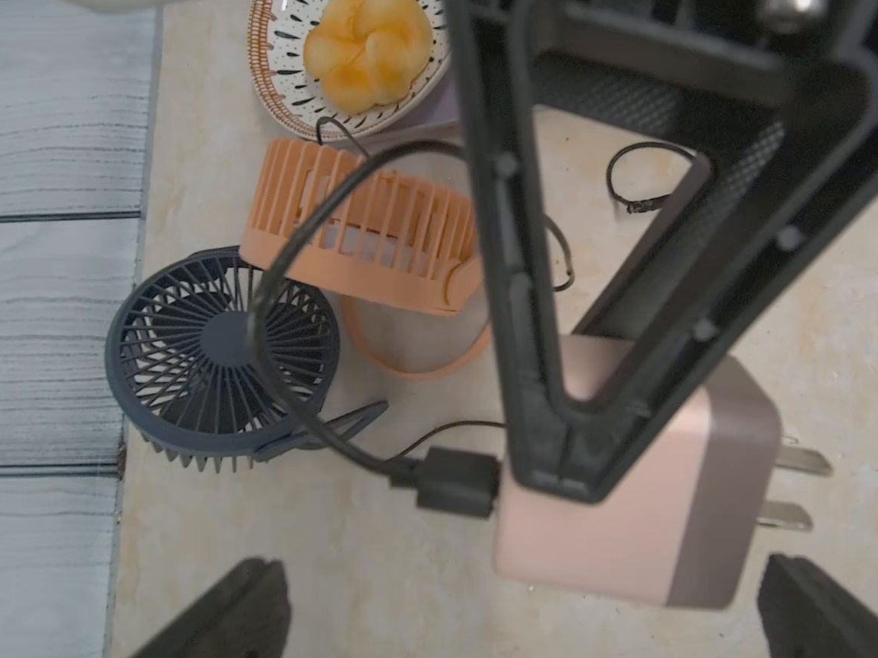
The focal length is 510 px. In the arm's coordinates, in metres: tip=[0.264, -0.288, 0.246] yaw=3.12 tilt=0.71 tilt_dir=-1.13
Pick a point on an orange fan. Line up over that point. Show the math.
Orange fan: pixel (391, 251)
Going straight down, the gripper lands at: (644, 428)
Offset right in the picture ≈ -0.106 m
Offset up in the picture ≈ 0.088 m
Picture right, in the arm's axes = (cos(yaw), sin(yaw)) = (cos(3.12), sin(3.12)) = (-1.000, 0.022)
Picture up, in the arm's axes = (-sin(yaw), cos(yaw)) = (-0.022, -1.000)
Move = offset right * picture right + offset up * picture up = -0.106 * (-1.000, 0.022) + 0.088 * (-0.022, -1.000) = (0.104, -0.090) m
New position = tip + move = (0.264, -0.288) + (0.104, -0.090) = (0.368, -0.378) m
Distance to move = sqrt(0.104^2 + (-0.090)^2) = 0.138 m
Lined up before moving (within 0.02 m)? 0.138 >= 0.02, so no
